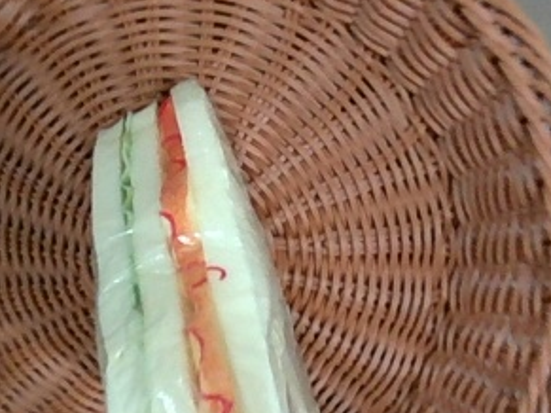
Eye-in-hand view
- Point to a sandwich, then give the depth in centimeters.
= (188, 338), 20.5 cm
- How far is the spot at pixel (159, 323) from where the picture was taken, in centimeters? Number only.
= 21.0
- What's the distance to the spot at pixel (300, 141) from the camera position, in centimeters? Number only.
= 29.1
